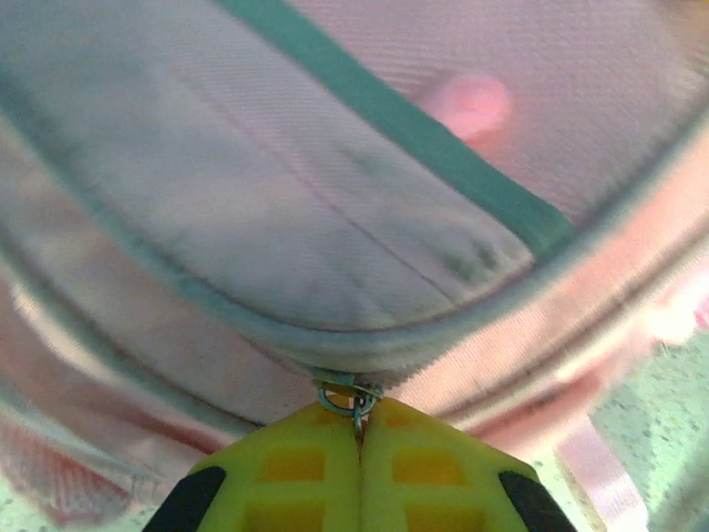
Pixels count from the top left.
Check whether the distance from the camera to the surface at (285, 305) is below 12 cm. yes
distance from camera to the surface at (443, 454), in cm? 6.9 cm
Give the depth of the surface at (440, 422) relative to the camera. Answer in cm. 7.6 cm
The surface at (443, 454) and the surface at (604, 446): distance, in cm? 22.7 cm
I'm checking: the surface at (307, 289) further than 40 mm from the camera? yes
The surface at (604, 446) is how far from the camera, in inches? 9.6 in
